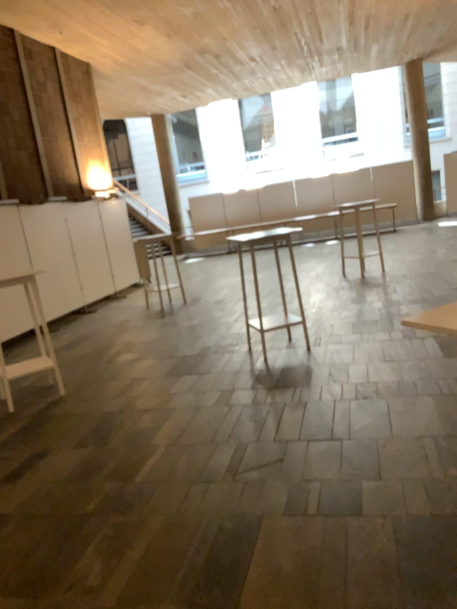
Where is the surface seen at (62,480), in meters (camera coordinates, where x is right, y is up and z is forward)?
(-1.03, -1.14, 3.20)

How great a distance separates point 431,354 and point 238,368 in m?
1.70

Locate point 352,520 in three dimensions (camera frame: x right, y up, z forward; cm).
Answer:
(58, -103, 237)

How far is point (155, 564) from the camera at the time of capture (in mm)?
2295

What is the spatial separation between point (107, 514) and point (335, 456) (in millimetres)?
1319

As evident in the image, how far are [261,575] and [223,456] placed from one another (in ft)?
3.58

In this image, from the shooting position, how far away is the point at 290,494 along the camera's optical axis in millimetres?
2656

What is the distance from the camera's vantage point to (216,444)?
3.36m

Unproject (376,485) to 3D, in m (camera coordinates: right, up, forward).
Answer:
(0.76, -0.96, 2.63)

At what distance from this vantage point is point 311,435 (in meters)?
3.30

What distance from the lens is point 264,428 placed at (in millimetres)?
3514

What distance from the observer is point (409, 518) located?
2340 millimetres

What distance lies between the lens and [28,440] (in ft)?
12.8

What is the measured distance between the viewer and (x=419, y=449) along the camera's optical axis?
2.92m

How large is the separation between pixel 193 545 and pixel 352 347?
9.40 ft

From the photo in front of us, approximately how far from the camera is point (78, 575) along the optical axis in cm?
230
